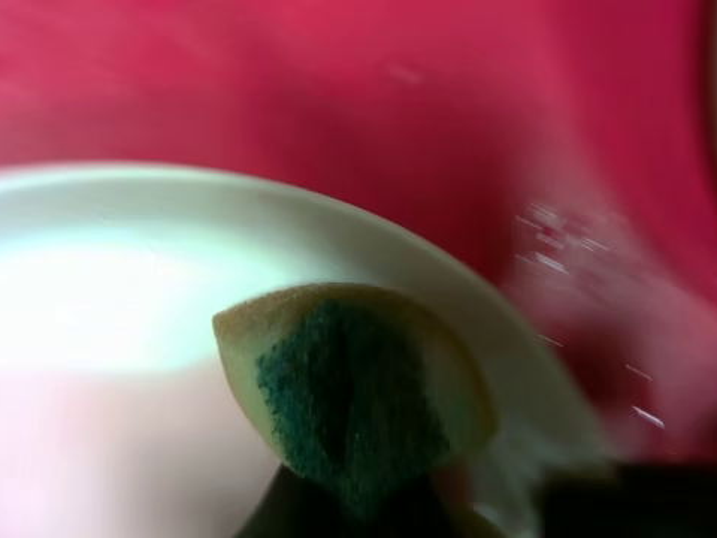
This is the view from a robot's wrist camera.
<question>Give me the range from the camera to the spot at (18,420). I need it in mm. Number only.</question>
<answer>83</answer>
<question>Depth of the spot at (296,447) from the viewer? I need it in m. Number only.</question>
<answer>0.073</answer>
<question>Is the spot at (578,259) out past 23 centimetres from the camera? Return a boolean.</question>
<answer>False</answer>
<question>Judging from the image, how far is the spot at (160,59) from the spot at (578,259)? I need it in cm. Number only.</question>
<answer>10.3</answer>
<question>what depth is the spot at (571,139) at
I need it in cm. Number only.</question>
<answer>11.7</answer>
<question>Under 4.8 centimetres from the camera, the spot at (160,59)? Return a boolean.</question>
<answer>False</answer>
